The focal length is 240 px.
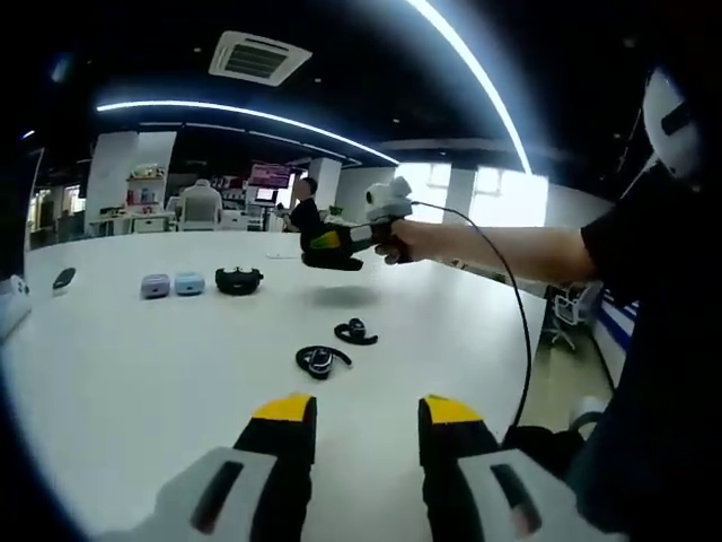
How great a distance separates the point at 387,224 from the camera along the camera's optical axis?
15.08 inches

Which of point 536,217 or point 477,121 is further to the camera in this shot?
point 536,217

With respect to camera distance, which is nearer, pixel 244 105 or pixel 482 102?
pixel 482 102

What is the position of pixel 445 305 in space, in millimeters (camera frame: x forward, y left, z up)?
(421, -145, -38)

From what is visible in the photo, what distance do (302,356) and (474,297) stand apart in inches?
17.43

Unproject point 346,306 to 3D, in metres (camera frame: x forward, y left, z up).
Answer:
(0.343, 0.028, -0.032)

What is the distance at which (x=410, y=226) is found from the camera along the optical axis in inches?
15.42

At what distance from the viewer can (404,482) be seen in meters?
0.098

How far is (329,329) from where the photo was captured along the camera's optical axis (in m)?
0.268

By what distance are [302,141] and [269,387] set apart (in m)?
6.025

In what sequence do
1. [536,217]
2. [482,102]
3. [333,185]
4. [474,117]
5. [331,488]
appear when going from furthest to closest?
[333,185], [536,217], [474,117], [482,102], [331,488]

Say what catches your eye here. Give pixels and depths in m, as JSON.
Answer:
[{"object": "black case", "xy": [238, 279], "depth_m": 0.303}]

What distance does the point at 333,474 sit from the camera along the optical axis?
9.8 centimetres

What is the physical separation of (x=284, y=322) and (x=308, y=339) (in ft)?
0.146

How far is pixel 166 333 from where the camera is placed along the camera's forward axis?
0.570 feet

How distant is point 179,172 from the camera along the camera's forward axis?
3.920 meters

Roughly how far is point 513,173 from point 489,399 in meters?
5.038

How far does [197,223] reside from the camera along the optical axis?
2027mm
